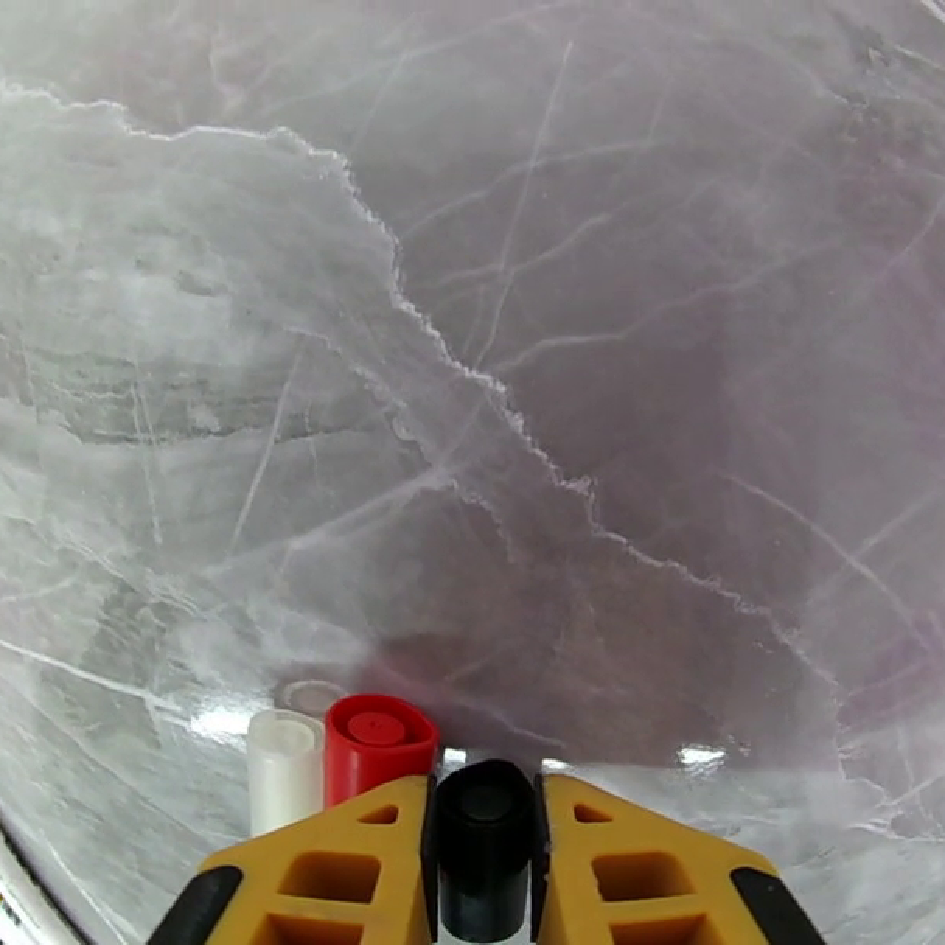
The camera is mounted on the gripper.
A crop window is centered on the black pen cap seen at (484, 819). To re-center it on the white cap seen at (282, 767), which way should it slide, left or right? Left
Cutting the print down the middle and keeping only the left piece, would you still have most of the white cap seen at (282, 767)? Yes
